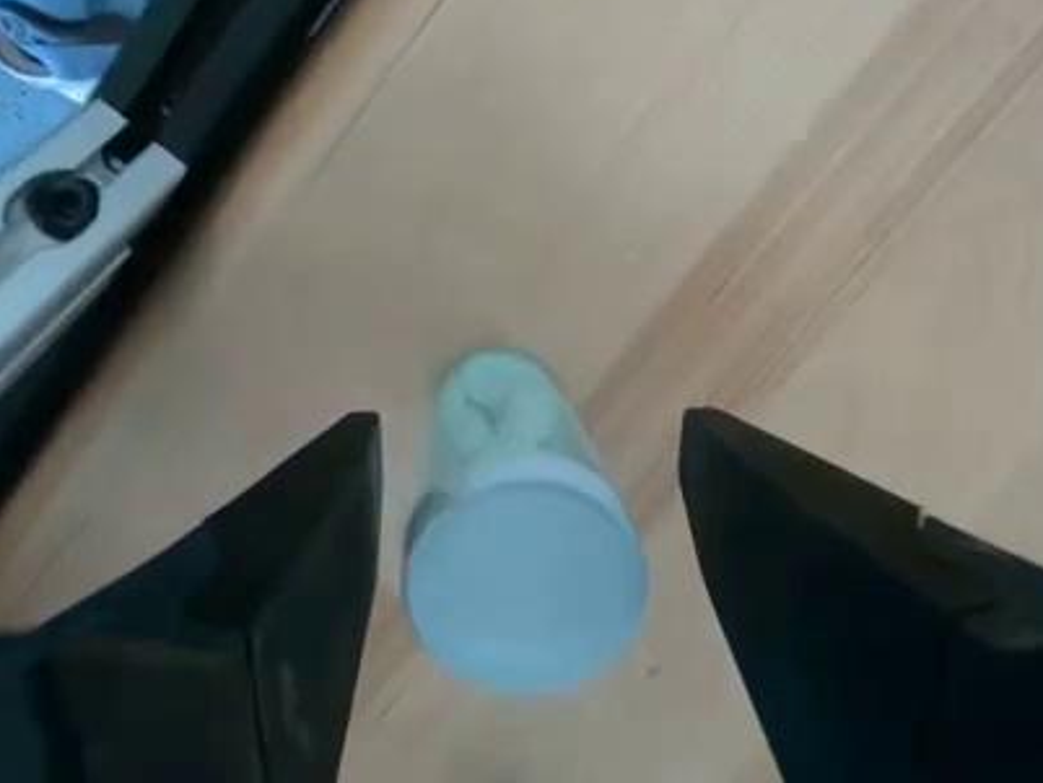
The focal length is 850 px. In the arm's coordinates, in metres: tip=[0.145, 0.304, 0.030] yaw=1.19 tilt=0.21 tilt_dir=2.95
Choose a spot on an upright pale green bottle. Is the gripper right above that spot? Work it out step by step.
Upright pale green bottle: at (517, 550)
Where the gripper would land: (531, 454)
Error right in the image: about -0.003 m
Error up in the image: about -0.003 m
Image right, in the arm's axes = (cos(yaw), sin(yaw)) = (cos(1.19), sin(1.19)) = (0.372, 0.928)
Image up, in the arm's axes = (-sin(yaw), cos(yaw)) = (-0.928, 0.372)
Move = error right * image right + error up * image up = -0.003 * (0.372, 0.928) + (-0.003) * (-0.928, 0.372) = (0.002, -0.004) m
Goal = tip + move = (0.145, 0.304) + (0.002, -0.004) = (0.147, 0.300) m
Distance to move = sqrt(0.002^2 + (-0.004)^2) = 0.004 m
Lined up (within 0.02 m)? 0.004 < 0.02, so yes
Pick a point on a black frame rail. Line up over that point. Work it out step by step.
Black frame rail: at (227, 86)
Where the gripper would land: (531, 454)
Error right in the image: about -0.049 m
Error up in the image: about 0.050 m
Image right, in the arm's axes = (cos(yaw), sin(yaw)) = (cos(1.19), sin(1.19)) = (0.372, 0.928)
Image up, in the arm's axes = (-sin(yaw), cos(yaw)) = (-0.928, 0.372)
Move = error right * image right + error up * image up = -0.049 * (0.372, 0.928) + 0.050 * (-0.928, 0.372) = (-0.065, -0.027) m
Goal = tip + move = (0.145, 0.304) + (-0.065, -0.027) = (0.080, 0.277) m
Distance to move = sqrt((-0.065)^2 + (-0.027)^2) = 0.070 m
Lined up before moving (within 0.02 m)? 0.070 >= 0.02, so no
